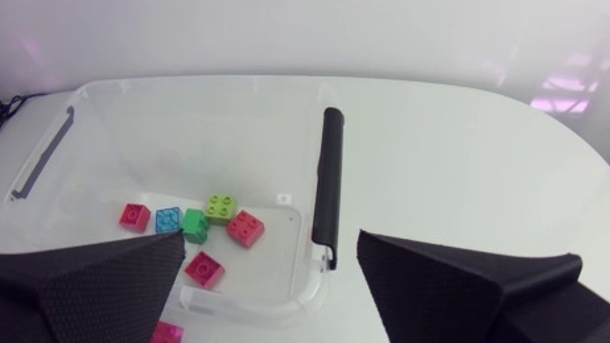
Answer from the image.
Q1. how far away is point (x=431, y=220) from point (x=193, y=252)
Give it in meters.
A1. Approximately 0.297 meters.

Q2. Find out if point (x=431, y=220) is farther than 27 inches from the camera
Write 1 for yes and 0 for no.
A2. 0

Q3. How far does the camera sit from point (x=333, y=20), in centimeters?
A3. Approximately 46.3 centimeters.

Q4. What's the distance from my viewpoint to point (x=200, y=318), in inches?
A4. Approximately 11.3 inches.

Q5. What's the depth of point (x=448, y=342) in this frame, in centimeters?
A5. Approximately 5.6 centimeters.

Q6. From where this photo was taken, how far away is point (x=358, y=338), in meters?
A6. Approximately 0.277 meters.

